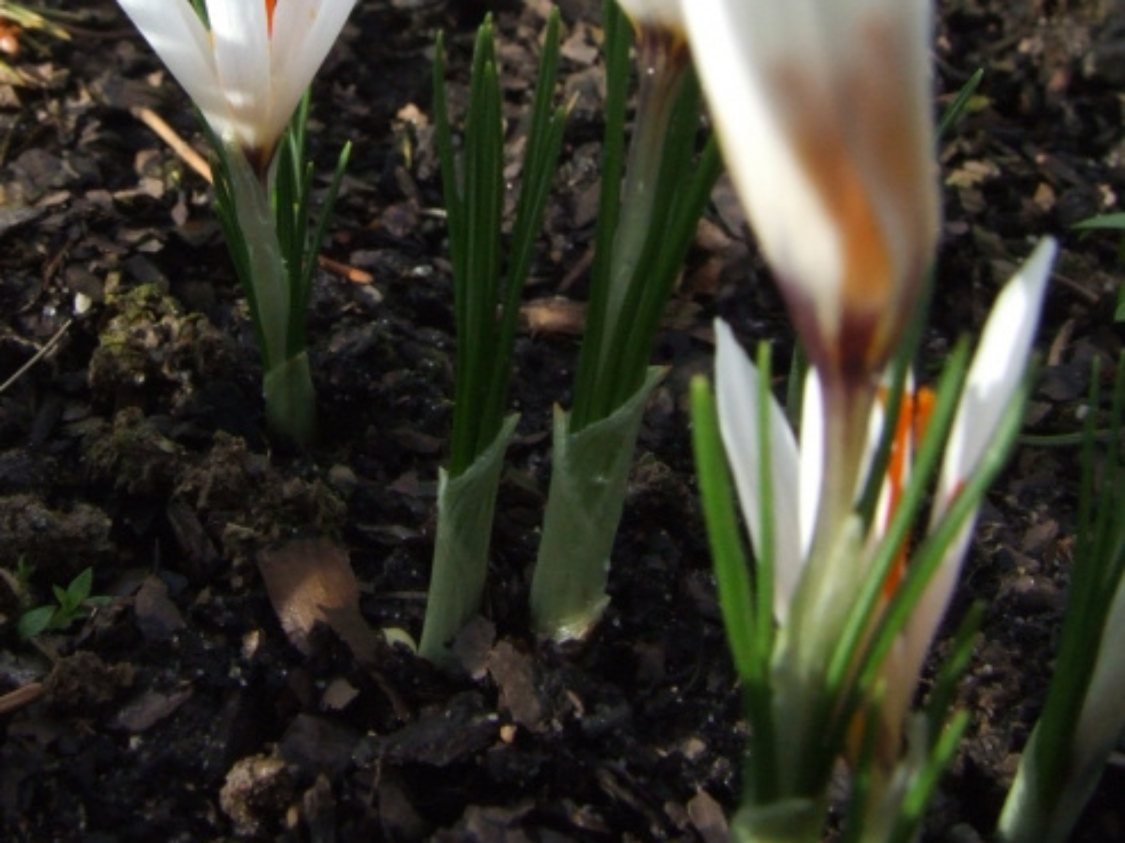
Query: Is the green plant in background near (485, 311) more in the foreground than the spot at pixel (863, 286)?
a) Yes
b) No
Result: b) No
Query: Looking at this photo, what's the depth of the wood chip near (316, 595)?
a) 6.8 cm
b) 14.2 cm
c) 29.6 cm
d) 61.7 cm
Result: c) 29.6 cm
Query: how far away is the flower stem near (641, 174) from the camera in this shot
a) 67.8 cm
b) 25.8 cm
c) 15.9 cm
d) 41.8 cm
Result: b) 25.8 cm
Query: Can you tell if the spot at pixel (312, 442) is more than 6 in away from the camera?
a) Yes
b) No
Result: a) Yes
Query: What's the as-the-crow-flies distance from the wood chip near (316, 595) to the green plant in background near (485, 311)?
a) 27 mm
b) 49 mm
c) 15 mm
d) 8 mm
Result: b) 49 mm
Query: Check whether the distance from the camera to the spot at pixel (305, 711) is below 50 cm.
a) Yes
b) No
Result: a) Yes
